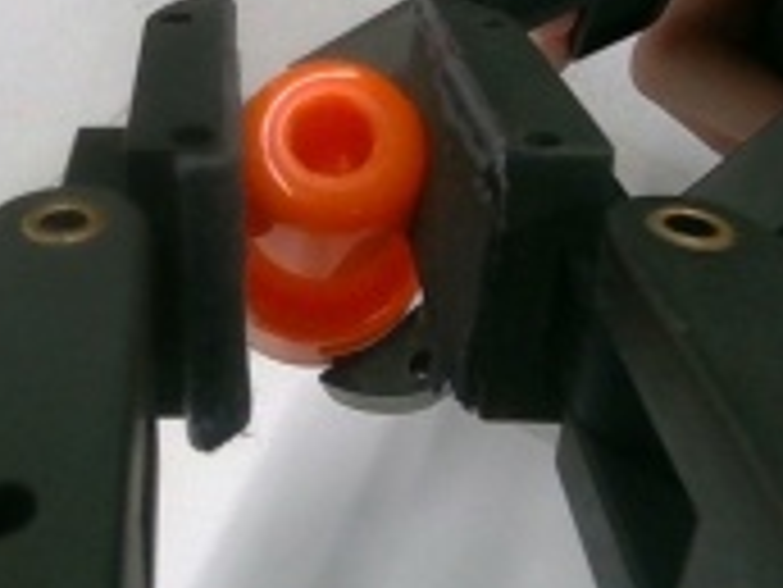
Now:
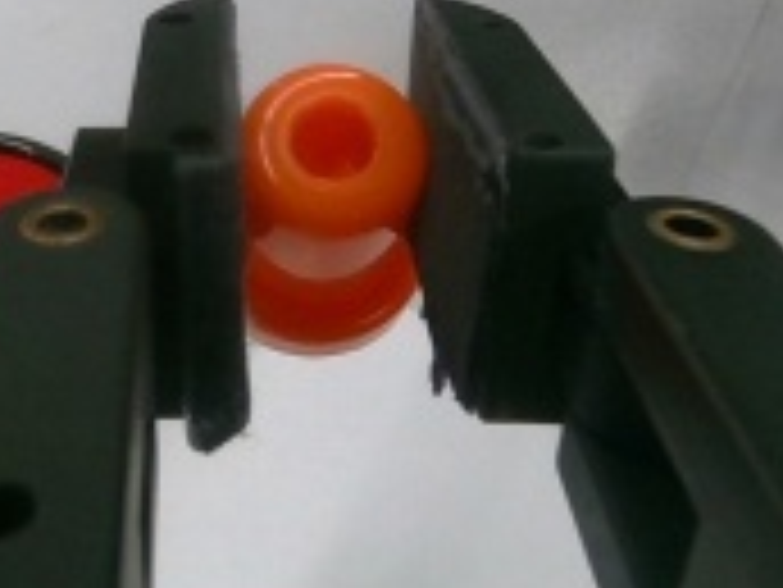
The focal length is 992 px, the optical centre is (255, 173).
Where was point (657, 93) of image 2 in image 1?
hidden
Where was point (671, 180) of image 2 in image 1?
hidden
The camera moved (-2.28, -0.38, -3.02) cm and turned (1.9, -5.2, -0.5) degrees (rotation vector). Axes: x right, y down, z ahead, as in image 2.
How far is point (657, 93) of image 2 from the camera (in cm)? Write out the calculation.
Match in image 1: hidden, so can't triangulate
Estimated depth ≈ 31.4 cm
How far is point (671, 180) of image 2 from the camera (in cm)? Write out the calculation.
Match in image 1: hidden, so can't triangulate
Estimated depth ≈ 28.9 cm
